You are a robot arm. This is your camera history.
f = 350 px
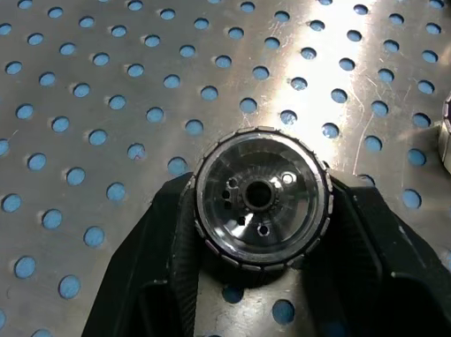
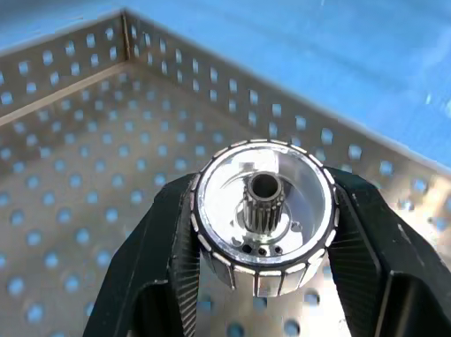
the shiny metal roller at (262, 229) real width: 0.03 m
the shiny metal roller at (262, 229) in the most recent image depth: 0.08 m
